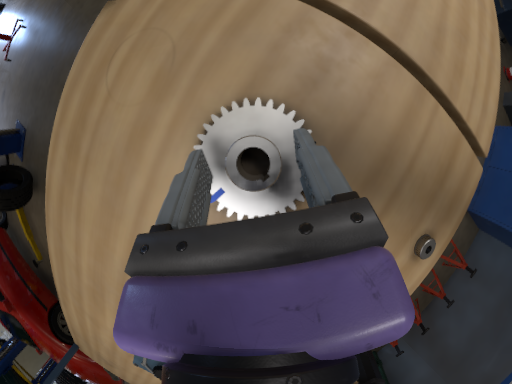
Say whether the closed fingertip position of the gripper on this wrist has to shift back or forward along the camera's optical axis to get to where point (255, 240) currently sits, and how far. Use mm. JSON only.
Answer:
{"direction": "back", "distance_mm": 88}

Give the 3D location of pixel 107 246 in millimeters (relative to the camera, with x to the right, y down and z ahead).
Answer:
(-220, 81, 232)

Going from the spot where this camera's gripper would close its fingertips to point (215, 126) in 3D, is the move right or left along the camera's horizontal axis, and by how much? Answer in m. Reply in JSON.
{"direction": "left", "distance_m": 0.033}

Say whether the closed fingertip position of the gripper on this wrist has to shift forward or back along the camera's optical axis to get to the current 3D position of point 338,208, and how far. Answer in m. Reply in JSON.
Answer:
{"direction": "back", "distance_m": 0.086}

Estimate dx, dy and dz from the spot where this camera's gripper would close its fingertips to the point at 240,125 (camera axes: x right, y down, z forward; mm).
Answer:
(-10, -31, 22)

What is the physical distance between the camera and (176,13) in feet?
0.501

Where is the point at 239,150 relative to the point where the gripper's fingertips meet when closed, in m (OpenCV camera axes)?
(-0.009, -0.005, 0.012)

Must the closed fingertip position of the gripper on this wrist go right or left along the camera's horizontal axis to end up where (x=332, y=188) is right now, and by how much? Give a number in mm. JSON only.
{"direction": "right", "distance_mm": 39}

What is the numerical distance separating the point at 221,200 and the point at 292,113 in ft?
0.344

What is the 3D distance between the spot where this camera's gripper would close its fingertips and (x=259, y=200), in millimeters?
54

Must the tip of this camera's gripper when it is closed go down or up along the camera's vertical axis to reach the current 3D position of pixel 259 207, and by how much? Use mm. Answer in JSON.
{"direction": "down", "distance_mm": 44}

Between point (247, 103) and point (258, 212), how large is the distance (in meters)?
0.102

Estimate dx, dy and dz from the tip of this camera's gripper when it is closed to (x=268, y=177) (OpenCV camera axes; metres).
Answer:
(0.015, 0.017, 0.018)

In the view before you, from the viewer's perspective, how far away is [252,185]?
169 mm

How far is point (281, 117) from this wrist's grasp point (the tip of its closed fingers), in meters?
0.050

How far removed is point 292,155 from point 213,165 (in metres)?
0.073

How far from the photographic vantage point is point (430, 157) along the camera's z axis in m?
0.177

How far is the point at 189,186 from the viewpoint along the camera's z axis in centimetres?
11.1

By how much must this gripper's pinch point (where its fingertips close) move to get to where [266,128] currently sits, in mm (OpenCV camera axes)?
(14, -28, 21)

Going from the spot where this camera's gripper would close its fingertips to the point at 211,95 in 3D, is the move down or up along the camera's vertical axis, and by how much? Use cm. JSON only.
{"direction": "up", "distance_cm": 6.6}
